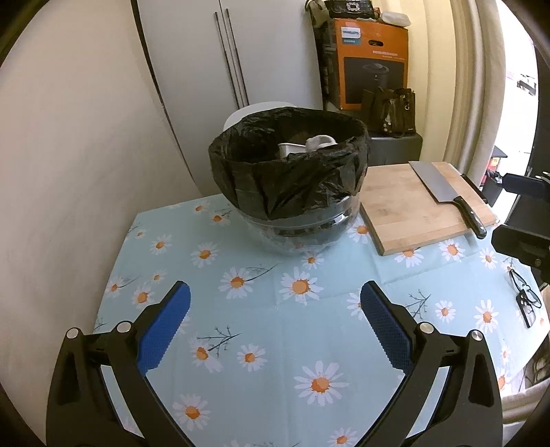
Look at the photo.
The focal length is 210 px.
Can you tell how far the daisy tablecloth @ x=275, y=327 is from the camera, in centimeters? 27.8 centimeters.
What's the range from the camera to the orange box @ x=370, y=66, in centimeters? 76.9 centimeters.
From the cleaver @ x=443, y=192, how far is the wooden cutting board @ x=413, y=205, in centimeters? 10.9 centimeters.
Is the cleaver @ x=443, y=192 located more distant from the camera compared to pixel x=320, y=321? Yes.
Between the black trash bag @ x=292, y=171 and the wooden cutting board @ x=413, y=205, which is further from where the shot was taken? The wooden cutting board.
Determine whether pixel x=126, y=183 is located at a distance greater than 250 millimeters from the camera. Yes.
